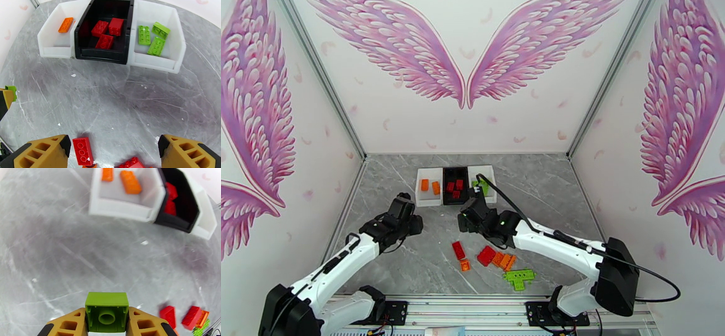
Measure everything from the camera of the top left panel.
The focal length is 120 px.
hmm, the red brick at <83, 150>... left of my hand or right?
left
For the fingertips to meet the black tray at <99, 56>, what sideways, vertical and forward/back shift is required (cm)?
left by 3.2 / up by 2.4 / forward by 19.3
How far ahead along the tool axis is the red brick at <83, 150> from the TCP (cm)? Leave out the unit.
6.4
